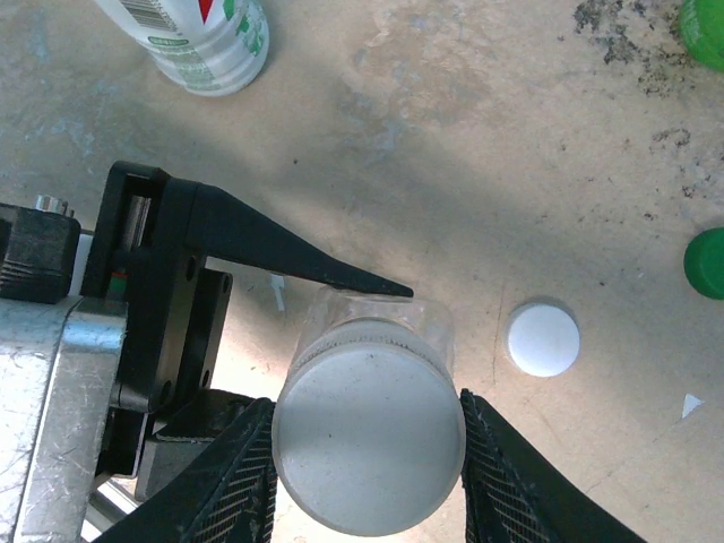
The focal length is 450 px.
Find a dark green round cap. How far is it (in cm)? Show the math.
Position in the image: (705, 251)
Opposite edges: (704, 232), (704, 294)
Apparent size = 294 - 232 = 62 px
Real size ~ 3.4 cm
Depth = focal length * real size / apparent size = 450 * 3.4 / 62 = 24.7 cm
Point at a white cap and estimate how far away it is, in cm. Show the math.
Position in the image: (544, 338)
Opposite edges: (543, 303), (543, 376)
Apparent size = 376 - 303 = 73 px
Real size ~ 3.9 cm
Depth = focal length * real size / apparent size = 450 * 3.9 / 73 = 24.0 cm
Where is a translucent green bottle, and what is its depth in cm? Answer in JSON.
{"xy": [707, 33], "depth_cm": 23.2}
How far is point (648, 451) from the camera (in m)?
0.244
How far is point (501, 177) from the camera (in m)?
0.255
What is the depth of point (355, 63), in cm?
26.2
